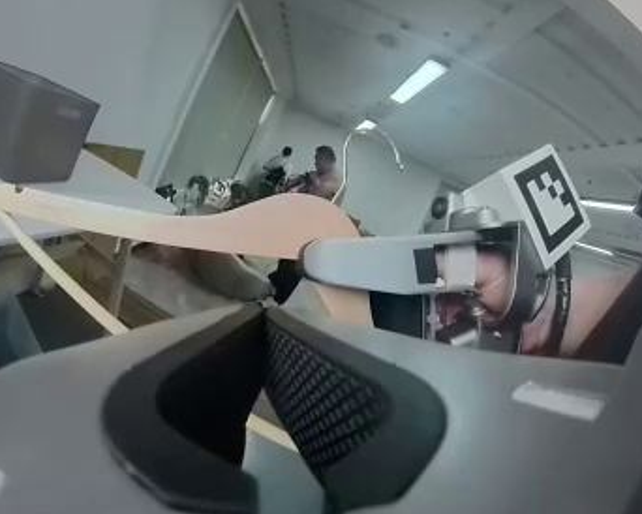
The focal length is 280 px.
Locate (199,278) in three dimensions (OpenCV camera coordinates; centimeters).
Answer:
(-113.7, 24.7, 260.6)

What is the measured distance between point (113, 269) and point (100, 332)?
20.21 inches

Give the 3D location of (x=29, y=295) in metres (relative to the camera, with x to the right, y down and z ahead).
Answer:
(-1.333, 0.293, 0.955)

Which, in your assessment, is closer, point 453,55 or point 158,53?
point 158,53

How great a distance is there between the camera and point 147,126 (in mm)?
1513

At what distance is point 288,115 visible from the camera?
4589 mm

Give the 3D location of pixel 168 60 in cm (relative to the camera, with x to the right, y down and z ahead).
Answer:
(-96.0, -122.2, 132.9)

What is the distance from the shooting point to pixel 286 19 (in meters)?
2.493

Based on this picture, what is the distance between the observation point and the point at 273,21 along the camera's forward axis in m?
2.460

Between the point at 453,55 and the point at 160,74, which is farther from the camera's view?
the point at 453,55

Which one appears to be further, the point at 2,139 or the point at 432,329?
the point at 2,139

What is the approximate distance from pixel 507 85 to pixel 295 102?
347.8 centimetres

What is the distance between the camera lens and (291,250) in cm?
17.2

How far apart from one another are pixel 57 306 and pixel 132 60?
136.0cm

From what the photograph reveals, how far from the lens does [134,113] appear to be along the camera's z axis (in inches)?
51.61

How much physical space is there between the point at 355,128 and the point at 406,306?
4.900 metres

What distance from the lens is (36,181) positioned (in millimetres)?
460

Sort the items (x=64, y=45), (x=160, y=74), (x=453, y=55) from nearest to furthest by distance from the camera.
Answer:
(x=64, y=45)
(x=160, y=74)
(x=453, y=55)

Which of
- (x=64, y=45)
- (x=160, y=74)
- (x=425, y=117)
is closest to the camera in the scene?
(x=64, y=45)

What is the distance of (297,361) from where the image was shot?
9.0 centimetres

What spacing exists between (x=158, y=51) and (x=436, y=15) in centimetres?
216.9

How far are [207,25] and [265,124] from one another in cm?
308.6

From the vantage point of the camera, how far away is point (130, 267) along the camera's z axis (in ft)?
6.771
